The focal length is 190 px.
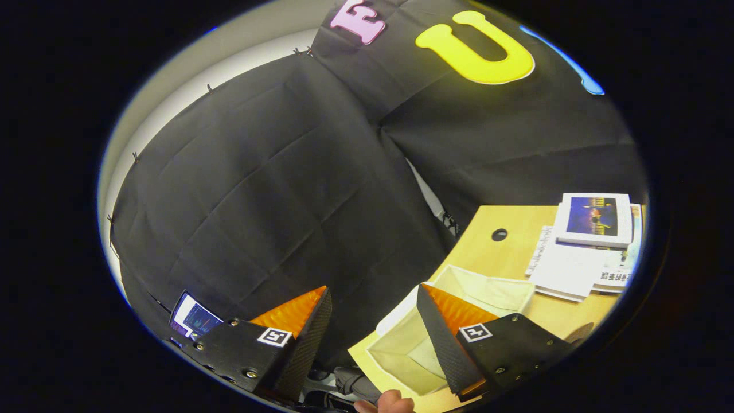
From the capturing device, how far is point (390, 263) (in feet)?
3.101

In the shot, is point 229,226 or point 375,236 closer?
point 229,226

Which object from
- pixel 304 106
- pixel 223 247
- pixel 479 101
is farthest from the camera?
pixel 304 106

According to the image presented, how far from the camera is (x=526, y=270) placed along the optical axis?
346mm

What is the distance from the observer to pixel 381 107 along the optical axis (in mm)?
785

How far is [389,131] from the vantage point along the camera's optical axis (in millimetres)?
883

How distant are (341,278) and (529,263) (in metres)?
0.782

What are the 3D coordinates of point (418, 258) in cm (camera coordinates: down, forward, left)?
(28.6, 100.9, -26.0)

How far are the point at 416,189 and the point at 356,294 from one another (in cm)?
71.2

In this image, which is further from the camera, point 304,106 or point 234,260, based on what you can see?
point 304,106

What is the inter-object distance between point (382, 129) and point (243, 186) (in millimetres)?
750

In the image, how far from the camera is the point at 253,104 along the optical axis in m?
0.645

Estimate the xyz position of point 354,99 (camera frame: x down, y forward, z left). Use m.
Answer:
(-0.700, 0.826, 0.096)

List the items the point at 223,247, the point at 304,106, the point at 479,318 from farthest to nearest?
the point at 304,106 → the point at 223,247 → the point at 479,318

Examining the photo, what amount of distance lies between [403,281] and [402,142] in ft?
2.801

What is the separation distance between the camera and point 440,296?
0.369 ft

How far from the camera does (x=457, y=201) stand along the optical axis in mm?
893

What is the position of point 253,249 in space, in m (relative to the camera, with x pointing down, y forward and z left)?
(0.179, 0.689, 0.517)

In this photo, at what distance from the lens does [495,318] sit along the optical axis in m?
0.072

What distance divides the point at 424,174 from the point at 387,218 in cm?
33.2

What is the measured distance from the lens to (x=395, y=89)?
629 millimetres

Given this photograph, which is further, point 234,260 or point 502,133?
point 234,260

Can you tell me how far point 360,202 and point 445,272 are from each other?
1.988 ft
